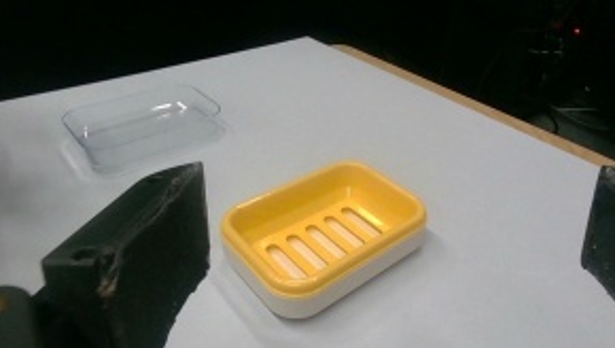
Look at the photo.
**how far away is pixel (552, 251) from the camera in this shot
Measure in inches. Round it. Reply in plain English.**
13 inches.

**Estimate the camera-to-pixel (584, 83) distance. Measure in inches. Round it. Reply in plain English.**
About 75 inches.

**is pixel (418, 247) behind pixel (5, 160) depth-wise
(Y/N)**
N

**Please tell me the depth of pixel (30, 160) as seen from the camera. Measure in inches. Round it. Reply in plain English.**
Around 18 inches.

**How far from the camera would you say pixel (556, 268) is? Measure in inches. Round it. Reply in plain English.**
13 inches or so.

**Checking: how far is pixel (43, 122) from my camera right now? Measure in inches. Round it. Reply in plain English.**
The depth is 20 inches.

